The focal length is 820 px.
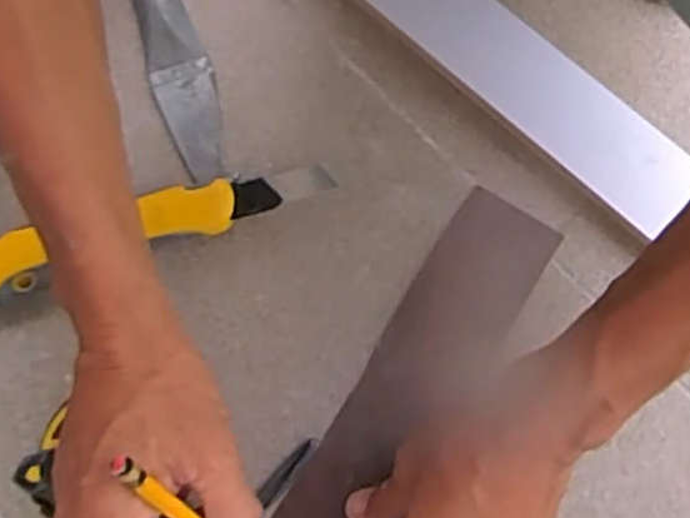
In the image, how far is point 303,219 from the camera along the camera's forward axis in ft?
1.587

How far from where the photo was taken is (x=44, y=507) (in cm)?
46.6

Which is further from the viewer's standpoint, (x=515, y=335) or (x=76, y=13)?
(x=515, y=335)

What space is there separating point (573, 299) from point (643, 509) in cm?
11.5

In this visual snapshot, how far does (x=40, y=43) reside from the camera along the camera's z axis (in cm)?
32.6

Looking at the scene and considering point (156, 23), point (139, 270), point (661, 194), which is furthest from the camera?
point (156, 23)

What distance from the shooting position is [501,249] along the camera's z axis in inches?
18.22

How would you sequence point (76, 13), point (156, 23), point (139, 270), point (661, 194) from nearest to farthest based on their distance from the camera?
point (76, 13)
point (139, 270)
point (661, 194)
point (156, 23)

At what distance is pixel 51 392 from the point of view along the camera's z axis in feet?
1.611

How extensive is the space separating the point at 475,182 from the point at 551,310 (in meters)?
0.085

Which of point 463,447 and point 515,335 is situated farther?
point 515,335

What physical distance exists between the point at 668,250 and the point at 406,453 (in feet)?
0.560

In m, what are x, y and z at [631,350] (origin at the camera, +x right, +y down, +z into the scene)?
(0.109, 0.035, 0.306)

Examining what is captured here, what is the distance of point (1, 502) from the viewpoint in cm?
48.1

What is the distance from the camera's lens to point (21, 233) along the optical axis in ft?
1.577

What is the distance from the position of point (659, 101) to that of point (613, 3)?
0.233ft

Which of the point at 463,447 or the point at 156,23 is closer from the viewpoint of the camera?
the point at 463,447

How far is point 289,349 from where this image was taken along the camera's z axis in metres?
0.471

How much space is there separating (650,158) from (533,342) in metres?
0.122

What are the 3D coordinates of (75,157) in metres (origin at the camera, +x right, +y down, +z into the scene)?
(-0.104, -0.041, 0.343)

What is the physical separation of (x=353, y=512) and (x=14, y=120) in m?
0.249

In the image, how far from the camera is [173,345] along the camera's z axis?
379 mm

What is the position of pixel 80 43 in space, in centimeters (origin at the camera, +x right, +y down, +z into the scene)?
(-10.3, -8.6, 33.7)
